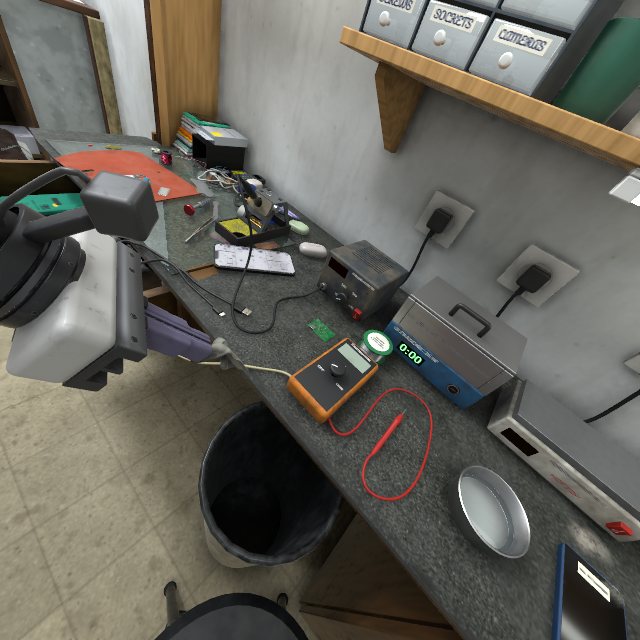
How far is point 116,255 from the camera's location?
0.676ft

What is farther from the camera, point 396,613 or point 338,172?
point 338,172

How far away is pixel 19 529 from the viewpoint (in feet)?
2.295

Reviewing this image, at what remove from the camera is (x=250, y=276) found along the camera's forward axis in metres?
0.509

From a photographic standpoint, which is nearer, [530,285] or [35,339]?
[35,339]

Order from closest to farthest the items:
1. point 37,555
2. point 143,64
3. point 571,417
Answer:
point 571,417 → point 37,555 → point 143,64

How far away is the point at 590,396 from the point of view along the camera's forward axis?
0.491 m

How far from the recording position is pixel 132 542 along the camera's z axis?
2.447 feet

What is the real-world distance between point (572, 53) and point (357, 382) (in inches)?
18.37

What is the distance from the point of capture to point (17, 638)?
593 mm

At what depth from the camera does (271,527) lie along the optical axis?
83.1cm

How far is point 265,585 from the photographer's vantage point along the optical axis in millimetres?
768

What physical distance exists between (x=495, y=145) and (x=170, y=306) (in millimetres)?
644

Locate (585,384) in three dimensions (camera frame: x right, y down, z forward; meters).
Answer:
(0.488, 0.118, 0.489)

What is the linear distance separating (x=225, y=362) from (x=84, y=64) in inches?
67.74

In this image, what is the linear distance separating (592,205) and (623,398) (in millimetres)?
335

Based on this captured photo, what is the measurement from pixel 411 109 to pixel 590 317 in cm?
48.5

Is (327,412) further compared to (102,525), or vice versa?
(102,525)

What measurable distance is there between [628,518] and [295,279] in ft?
1.949

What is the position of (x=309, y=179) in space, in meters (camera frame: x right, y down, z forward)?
(-0.028, -0.381, 0.723)

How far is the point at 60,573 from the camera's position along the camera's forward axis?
672 mm

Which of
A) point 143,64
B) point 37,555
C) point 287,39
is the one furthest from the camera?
point 143,64

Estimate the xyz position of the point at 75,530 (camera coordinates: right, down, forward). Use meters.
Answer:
(-0.669, 0.576, 0.729)
